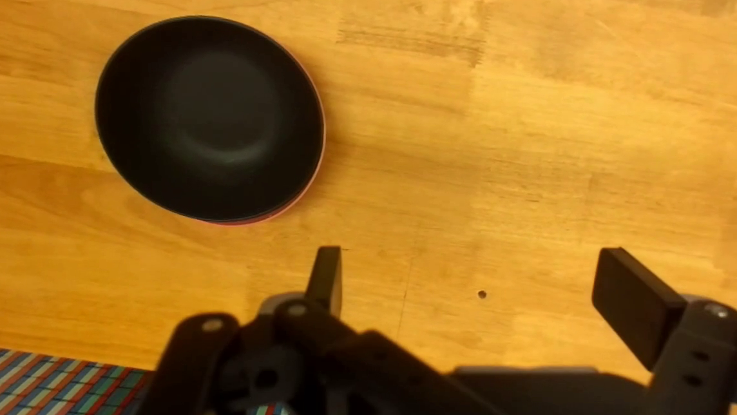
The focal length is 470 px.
Distance of the black bowl at <214, 107> relative to point <606, 64>?
[1] 0.37 metres
[2] 0.75 metres
1
Given 0.3 metres, is the black bowl at <214, 107> nearer the camera than that?
[1] No
[2] Yes
1
How far does point <111, 337> lie from the point of view of this shot?
[1] 0.26 metres
[2] 0.53 metres
[3] 2.13 metres
[4] 1.06 metres
2
Quick one: depth of point <125, 53>?
[1] 0.59 metres
[2] 0.40 metres
[3] 0.86 metres
2
Tell me the distance from the camera to point <301, 42>.
[1] 0.44 metres
[2] 2.01 metres
[3] 0.94 metres
1
How far away from the viewer does point <618, 239> sit?
[1] 1.85 metres
[2] 0.24 metres
[3] 0.48 metres
[4] 0.94 metres
3
In three-dimensional space, how far apart are point <518, 167> and point <111, 337>?
[1] 0.47 metres
[2] 0.23 metres
[3] 0.96 metres
1
